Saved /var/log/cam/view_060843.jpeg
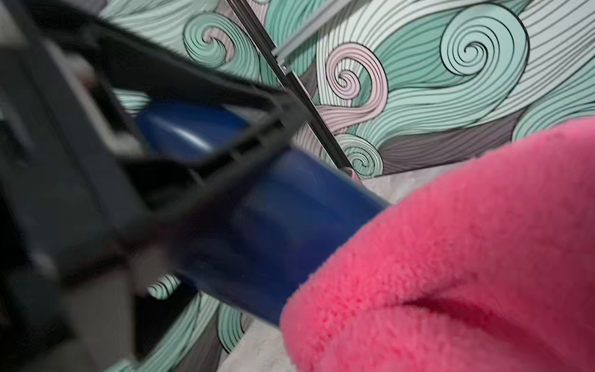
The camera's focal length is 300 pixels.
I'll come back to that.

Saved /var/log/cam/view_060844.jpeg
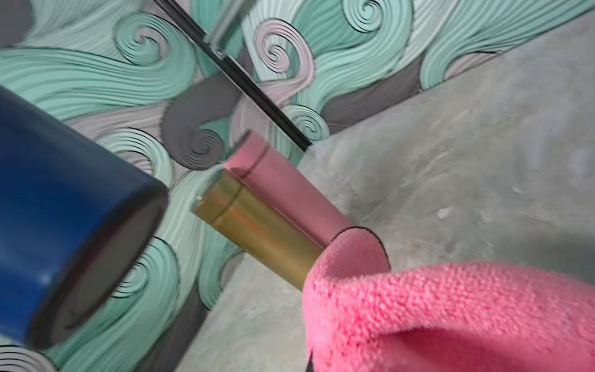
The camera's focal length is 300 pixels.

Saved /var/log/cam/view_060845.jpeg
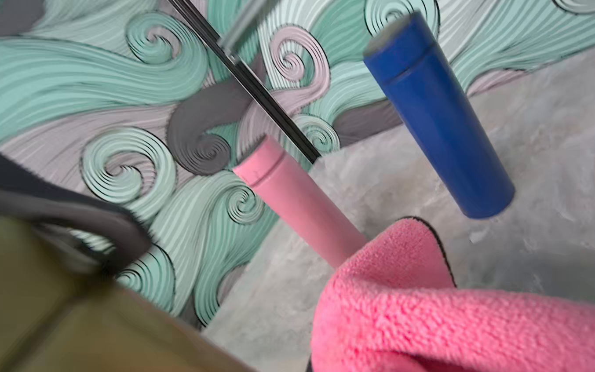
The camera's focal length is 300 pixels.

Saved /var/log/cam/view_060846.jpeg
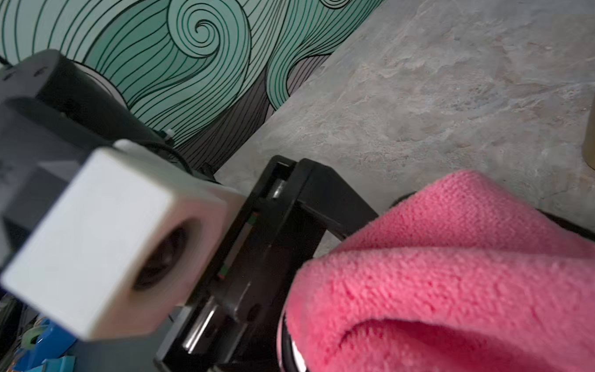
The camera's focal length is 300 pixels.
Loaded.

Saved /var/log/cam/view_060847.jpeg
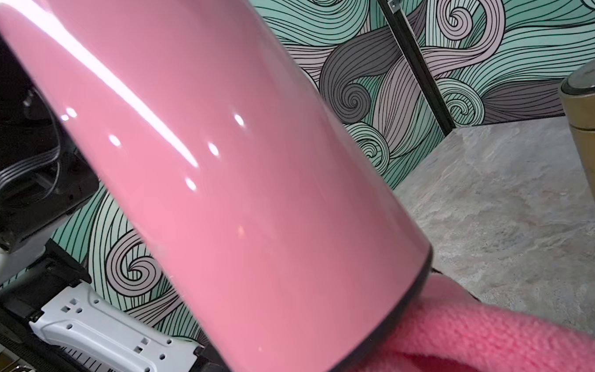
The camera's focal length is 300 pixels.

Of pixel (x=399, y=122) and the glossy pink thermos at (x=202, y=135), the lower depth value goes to the glossy pink thermos at (x=202, y=135).
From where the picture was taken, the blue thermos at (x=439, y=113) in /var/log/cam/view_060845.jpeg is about 27.6 cm away.
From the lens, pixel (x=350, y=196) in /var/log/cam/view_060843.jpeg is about 9.6 cm away.
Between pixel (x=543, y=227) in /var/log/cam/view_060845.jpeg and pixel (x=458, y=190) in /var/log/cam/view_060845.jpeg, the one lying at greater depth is pixel (x=458, y=190) in /var/log/cam/view_060845.jpeg.
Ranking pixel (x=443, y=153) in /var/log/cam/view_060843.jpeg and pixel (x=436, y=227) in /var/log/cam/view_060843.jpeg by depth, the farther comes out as pixel (x=443, y=153) in /var/log/cam/view_060843.jpeg.
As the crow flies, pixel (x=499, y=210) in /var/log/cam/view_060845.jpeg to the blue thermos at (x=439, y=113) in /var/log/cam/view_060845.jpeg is 13.9 cm.
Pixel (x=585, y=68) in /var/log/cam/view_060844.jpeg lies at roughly 32.5 cm from the camera.
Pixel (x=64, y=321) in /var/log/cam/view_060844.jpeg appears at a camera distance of 10.2 cm.
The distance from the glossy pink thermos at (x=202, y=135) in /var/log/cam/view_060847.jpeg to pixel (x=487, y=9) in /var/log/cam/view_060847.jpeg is 76.1 cm.
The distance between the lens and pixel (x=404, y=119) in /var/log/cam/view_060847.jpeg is 83.9 cm.
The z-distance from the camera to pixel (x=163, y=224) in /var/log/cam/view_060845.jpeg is 73.6 cm.
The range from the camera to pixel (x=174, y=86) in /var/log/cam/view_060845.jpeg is 78.4 cm.
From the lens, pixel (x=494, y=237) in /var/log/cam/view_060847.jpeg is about 43.0 cm away.
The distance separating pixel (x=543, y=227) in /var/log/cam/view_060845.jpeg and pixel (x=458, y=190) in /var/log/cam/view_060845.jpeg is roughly 8.9 cm.
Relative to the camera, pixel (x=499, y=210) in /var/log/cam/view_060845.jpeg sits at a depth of 31.6 cm.
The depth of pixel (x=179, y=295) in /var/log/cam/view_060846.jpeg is 8.4 cm.
